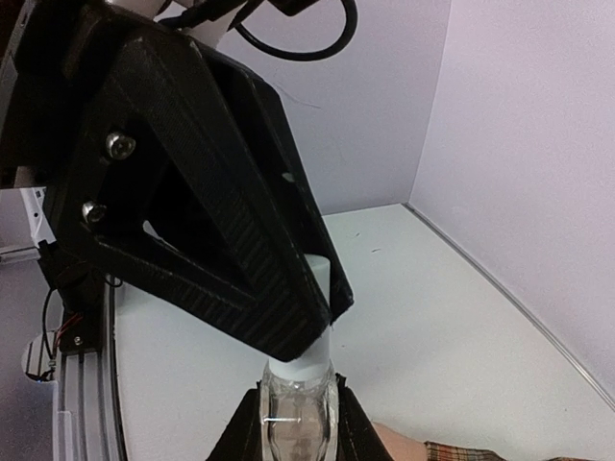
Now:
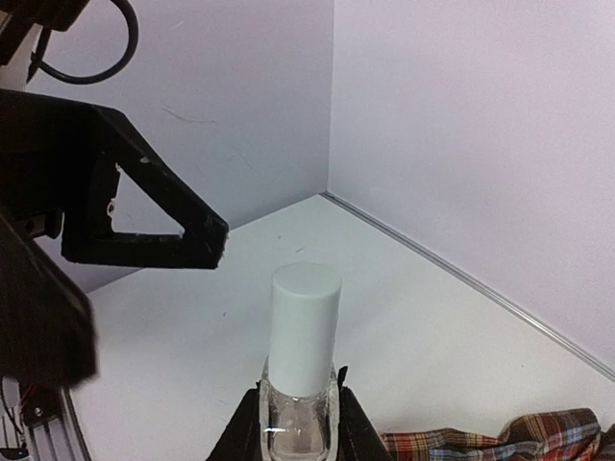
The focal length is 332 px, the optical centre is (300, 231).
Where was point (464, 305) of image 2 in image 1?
[522, 339]
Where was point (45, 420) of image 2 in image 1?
[82, 350]
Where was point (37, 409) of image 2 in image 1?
[77, 338]
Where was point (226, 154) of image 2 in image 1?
[323, 142]
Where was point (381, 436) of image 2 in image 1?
[425, 443]
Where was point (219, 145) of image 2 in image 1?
[319, 132]
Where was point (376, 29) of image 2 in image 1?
[486, 53]
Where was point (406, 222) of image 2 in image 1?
[481, 248]
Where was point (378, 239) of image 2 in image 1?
[451, 258]
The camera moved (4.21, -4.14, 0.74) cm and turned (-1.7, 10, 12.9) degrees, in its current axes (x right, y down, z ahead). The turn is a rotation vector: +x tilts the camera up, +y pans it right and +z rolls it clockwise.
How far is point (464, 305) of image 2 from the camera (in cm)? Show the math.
Same point in image 1: (522, 339)
Lens distortion: too large to triangulate
Depth by eye ~ 56.0 cm
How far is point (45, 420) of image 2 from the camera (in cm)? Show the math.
Same point in image 1: (82, 350)
Lens distortion: too large to triangulate
Depth by eye ~ 32.8 cm
